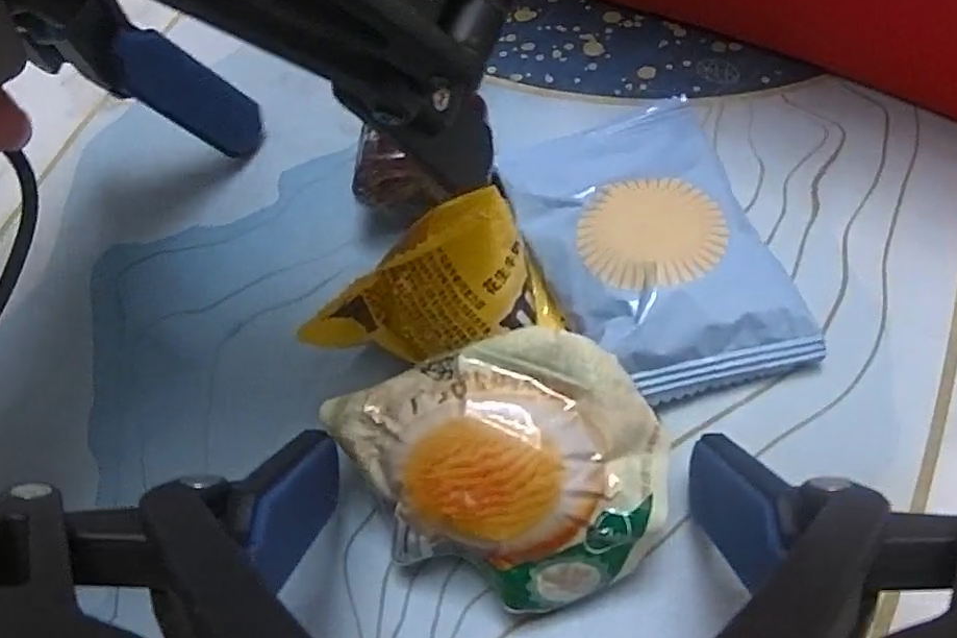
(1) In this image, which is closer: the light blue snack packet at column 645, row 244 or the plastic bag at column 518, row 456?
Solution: the plastic bag
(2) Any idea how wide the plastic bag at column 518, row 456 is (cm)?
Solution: 5.6 centimeters
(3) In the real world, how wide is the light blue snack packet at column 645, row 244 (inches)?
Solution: 2.0 inches
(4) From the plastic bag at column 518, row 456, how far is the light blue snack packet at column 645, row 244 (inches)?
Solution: 2.5 inches
